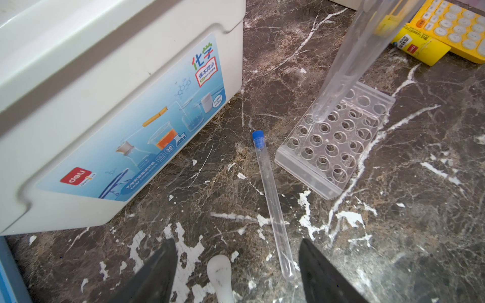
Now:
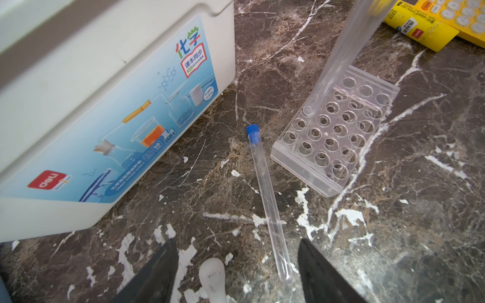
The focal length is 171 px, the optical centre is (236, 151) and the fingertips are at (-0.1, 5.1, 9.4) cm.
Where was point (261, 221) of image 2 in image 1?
[265, 221]
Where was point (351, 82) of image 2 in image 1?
[350, 93]
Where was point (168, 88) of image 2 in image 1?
[183, 96]
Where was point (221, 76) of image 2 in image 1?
[229, 85]
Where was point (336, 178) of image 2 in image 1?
[337, 182]
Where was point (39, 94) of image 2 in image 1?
[80, 101]
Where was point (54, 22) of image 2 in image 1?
[101, 43]
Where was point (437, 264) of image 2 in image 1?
[433, 265]
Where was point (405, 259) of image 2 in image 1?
[402, 259]
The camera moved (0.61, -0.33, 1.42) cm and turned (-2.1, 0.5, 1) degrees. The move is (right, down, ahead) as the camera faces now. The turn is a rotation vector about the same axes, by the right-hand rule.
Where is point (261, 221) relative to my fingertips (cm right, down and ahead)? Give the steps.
Match in image 1: (265, 221)
Lens distortion: small
With the camera's turn undone = (265, 221) rotated by (2.1, -0.5, -1) degrees = (264, 213)
Disparity in y = 213 - 221 = -8 px, too small to triangulate
Depth ≈ 18.9 cm
Right of the camera ≈ 2.8 cm
Down from the camera ≈ 7.3 cm
From the fingertips = (right, down, depth) - fingertips = (2.8, 7.3, 18.9) - (-0.1, 5.1, 9.4) = (2.9, 2.2, 9.5) cm
Would closing now pinch that exact spot? no
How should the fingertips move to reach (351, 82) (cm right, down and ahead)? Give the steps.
Match in image 1: (350, 93)
Lens distortion: small
With the camera's turn undone = (350, 93) rotated by (2.1, -0.5, -1) degrees = (348, 84)
Disparity in x = 348 - 351 = -3 px, too small to triangulate
Depth ≈ 19.6 cm
Right of the camera ≈ 13.3 cm
Down from the camera ≈ -7.4 cm
From the fingertips = (right, down, depth) - fingertips = (13.3, -7.4, 19.6) - (-0.1, 5.1, 9.4) = (13.4, -12.5, 10.2) cm
Would closing now pinch that exact spot? no
